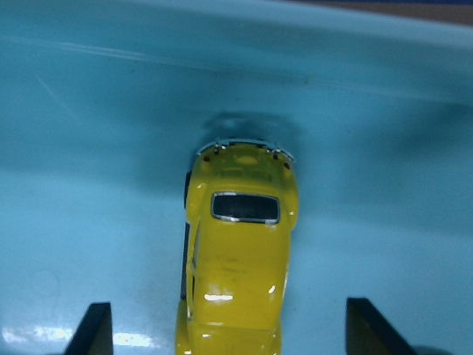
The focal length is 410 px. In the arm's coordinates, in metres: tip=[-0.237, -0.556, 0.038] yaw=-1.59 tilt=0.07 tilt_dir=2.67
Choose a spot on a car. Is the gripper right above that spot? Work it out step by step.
Car: pixel (240, 183)
Where the gripper would land: (227, 314)
Offset right in the image ≈ 0.006 m
Offset up in the image ≈ 0.051 m
Image right, in the arm's axes = (cos(yaw), sin(yaw)) = (cos(-1.59), sin(-1.59)) = (-0.019, -1.000)
Image up, in the arm's axes = (-sin(yaw), cos(yaw)) = (1.000, -0.019)
Move = offset right × image right + offset up × image up = 0.006 × (-0.019, -1.000) + 0.051 × (1.000, -0.019) = (0.051, -0.007) m
Goal = tip + move = (-0.237, -0.556) + (0.051, -0.007) = (-0.186, -0.563) m
Distance to move = √(0.051² + (-0.007)²) = 0.051 m
Lined up (within 0.02 m)? 0.051 ≥ 0.02, so no
